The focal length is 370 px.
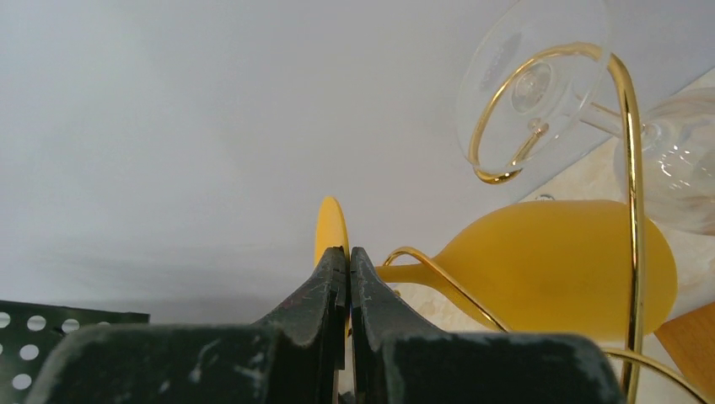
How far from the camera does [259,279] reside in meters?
0.721

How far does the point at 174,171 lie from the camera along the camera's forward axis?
0.458 metres

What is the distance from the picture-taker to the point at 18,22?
0.301 metres

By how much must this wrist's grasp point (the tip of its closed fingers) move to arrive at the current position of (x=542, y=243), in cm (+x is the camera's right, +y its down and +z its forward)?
(8.5, -0.3, 1.0)

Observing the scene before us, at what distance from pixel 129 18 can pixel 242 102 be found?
11.7 centimetres

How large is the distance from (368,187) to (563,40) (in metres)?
0.277

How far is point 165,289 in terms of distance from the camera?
2.385 feet

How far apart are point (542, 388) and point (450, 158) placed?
456mm

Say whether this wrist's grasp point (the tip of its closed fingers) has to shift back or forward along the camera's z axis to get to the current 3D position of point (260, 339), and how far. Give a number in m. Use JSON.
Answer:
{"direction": "back", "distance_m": 0.116}

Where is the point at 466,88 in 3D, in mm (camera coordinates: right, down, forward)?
(114, -121, 381)

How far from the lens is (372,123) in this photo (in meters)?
0.414

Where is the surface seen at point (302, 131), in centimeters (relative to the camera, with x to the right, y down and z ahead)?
(-6.4, -8.3, 41.8)

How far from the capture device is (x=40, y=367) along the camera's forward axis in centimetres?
53.1

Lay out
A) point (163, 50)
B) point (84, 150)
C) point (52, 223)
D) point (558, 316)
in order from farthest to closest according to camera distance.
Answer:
point (52, 223) → point (84, 150) → point (163, 50) → point (558, 316)

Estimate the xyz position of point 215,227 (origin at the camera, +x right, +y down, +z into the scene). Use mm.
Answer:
(-222, 36, 567)

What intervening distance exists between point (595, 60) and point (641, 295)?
0.284 metres

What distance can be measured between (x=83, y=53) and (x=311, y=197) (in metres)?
0.295

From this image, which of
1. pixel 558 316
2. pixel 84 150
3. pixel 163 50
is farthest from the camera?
pixel 84 150

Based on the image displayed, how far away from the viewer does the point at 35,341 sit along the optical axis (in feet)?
1.736

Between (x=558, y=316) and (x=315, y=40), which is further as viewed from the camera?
(x=315, y=40)

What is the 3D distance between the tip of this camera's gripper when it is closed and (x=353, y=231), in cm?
44.8

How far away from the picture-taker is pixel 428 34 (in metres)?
0.331

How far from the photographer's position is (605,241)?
15.8 centimetres

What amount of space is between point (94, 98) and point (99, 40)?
7.3cm

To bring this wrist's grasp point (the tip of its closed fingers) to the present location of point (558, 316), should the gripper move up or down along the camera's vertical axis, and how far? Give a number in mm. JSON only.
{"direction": "down", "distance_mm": 26}

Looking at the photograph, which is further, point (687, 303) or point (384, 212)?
point (384, 212)

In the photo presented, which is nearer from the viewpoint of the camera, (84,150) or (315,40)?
(315,40)
